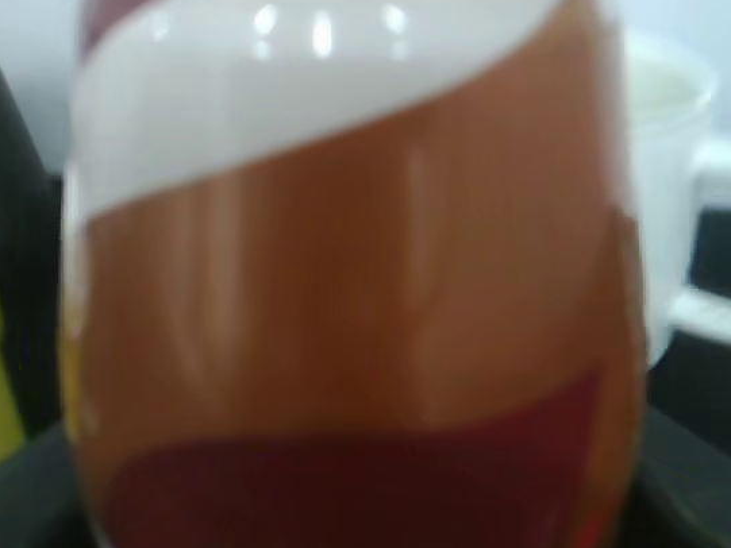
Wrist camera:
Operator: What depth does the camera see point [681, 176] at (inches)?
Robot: 5.8 in
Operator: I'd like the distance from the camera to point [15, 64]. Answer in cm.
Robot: 30.2 cm
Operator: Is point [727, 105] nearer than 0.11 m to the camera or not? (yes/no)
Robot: no
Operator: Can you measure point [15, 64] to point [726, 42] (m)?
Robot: 0.300 m
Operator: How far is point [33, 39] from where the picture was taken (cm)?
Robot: 29.5 cm
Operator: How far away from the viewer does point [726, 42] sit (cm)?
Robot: 24.3 cm
